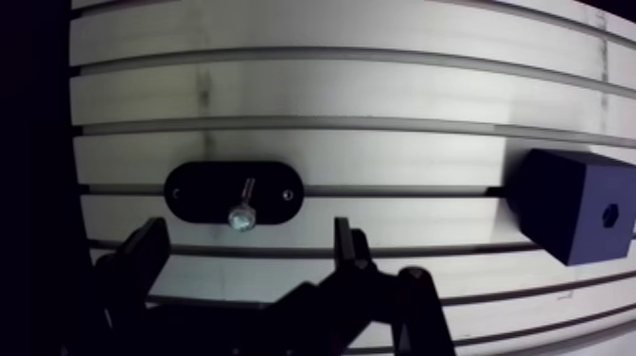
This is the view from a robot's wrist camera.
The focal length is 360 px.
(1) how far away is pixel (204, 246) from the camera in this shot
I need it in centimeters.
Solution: It's 28.2 cm away.
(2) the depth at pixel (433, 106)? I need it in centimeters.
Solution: Close to 25.1 cm.
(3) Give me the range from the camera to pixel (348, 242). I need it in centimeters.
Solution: Estimated at 14.5 cm.
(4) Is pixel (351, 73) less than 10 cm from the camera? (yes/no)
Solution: no
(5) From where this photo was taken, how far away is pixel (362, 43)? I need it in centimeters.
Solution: 23.9 cm or so.
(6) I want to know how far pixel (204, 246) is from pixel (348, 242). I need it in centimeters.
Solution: Best guess: 17.3 cm.
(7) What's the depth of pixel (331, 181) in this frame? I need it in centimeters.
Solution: Maybe 26.4 cm.
